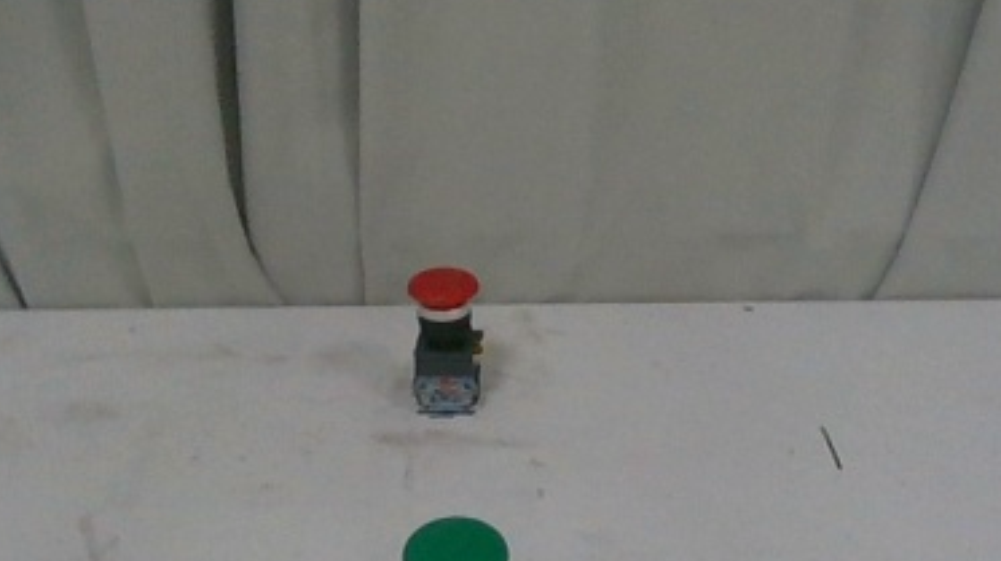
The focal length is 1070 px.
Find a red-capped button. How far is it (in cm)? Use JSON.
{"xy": [446, 285], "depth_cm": 57.6}
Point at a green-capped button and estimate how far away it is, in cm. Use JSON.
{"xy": [457, 554], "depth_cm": 38.7}
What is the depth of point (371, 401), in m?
0.617
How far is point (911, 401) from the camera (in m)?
0.608
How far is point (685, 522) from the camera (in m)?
0.521
